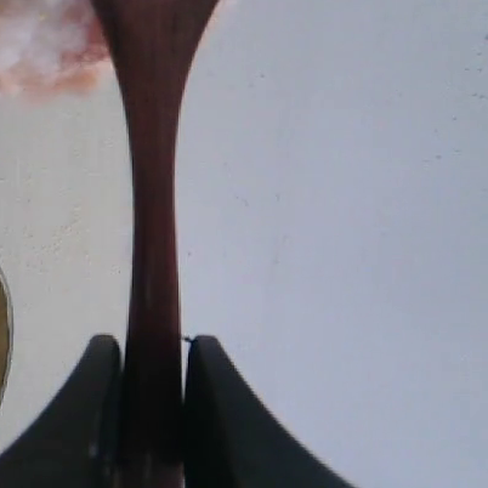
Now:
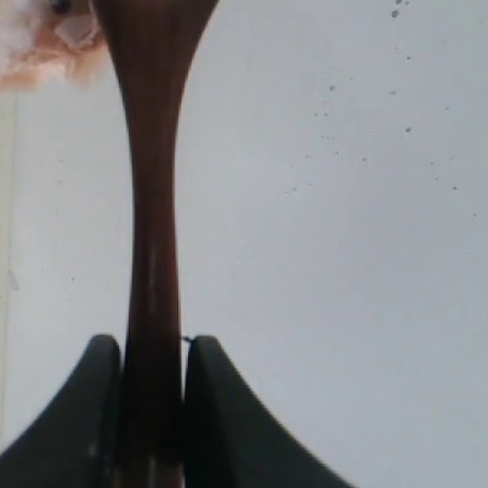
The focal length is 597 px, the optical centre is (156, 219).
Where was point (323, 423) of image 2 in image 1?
[470, 415]
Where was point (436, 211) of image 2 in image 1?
out of view
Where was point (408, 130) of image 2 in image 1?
out of view
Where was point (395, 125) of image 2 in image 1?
out of view
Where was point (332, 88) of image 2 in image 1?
[484, 35]
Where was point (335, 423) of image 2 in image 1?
[485, 416]
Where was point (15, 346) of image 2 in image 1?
hidden
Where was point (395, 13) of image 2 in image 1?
out of view
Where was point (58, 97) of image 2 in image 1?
hidden
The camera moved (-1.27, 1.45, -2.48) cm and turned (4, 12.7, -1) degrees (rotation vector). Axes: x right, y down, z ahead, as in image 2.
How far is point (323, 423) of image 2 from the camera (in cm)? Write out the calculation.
Match in image 1: (470, 415)
Lens distortion: small
With the camera's turn undone = (470, 415) rotated by (-4, -12.7, 1) degrees = (318, 448)
Disparity in y = 448 - 423 = 25 px
Pixels from centre = 448 - 219 = 229 px
Depth = (focal length · move down - pixels from centre · move ahead) / disparity = (597 · 1.45 - 229 · (-2.48)) / 25 = (865.65 - (-567.92)) / 25 = 1433.57 / 25 = 57.3 cm
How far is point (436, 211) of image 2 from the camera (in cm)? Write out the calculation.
Match in image 1: out of view, so can't triangulate
Depth by eye ≈ 50.3 cm
